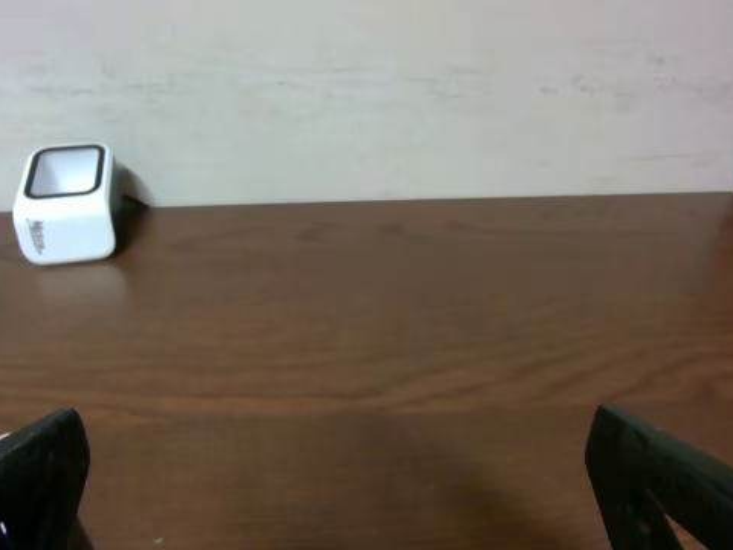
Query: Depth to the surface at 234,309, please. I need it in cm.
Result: 40.9
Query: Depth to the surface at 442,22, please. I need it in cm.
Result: 50.4
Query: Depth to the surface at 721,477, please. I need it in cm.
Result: 7.0
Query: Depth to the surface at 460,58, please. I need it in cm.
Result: 52.4
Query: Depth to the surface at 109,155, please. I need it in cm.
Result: 49.5
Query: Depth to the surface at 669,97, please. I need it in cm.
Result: 56.6
